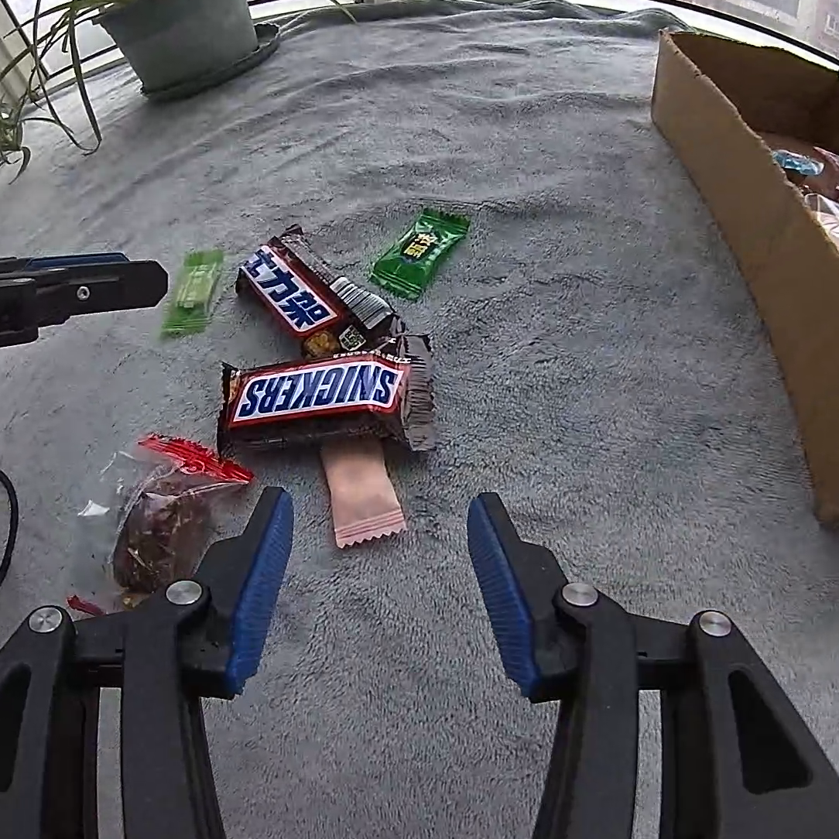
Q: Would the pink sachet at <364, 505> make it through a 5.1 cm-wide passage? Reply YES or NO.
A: YES
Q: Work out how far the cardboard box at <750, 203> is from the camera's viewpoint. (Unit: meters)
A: 0.139 m
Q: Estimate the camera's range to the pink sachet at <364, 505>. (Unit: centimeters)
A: 14.8 cm
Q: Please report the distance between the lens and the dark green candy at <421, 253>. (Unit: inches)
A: 7.6 in
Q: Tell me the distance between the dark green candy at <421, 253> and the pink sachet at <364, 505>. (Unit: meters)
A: 0.106 m
